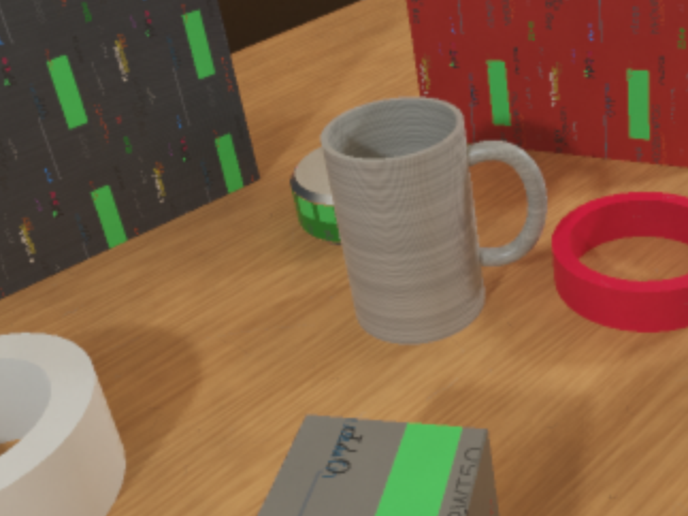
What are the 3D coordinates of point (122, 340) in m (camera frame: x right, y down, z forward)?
(-0.119, 0.043, 0.526)

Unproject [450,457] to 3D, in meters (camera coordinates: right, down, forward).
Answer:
(0.035, 0.065, 0.314)

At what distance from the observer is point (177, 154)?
613mm

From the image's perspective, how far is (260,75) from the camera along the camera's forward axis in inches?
32.49

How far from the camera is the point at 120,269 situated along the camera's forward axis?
58.9 centimetres

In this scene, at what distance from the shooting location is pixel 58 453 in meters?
0.390

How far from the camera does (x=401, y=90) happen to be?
747 mm

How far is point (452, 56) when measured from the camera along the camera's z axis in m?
0.616

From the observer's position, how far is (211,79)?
606 millimetres

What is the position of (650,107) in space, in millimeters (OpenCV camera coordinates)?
(189, -92, 562)

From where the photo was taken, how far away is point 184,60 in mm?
590

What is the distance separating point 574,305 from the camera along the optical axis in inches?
18.66
